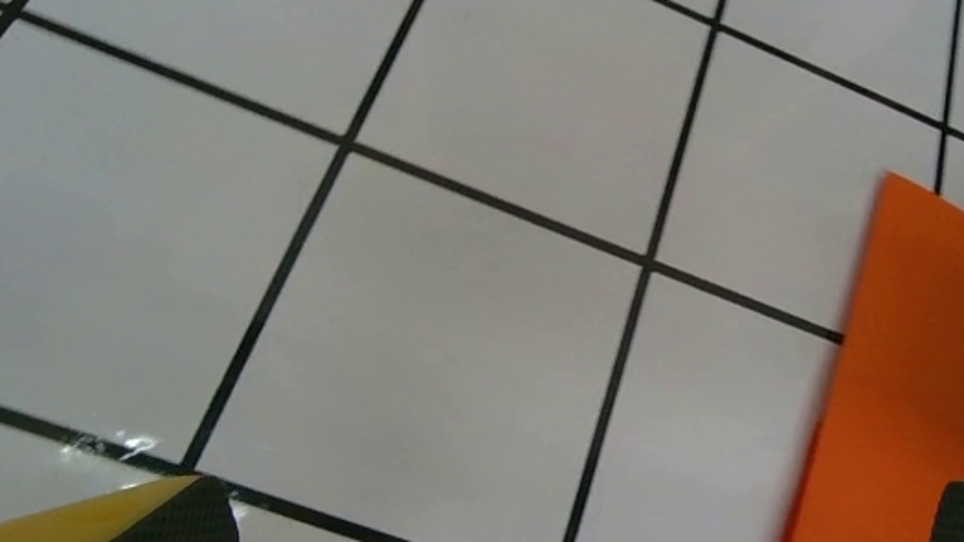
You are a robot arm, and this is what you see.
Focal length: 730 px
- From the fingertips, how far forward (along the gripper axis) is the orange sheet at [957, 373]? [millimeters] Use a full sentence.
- Looking down the gripper's axis, the fingertips are behind the orange sheet at [957, 373] by 133 mm.
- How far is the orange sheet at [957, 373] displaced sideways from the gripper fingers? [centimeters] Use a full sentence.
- To line the gripper up with the orange sheet at [957, 373], it needs to move 12.8 cm right.
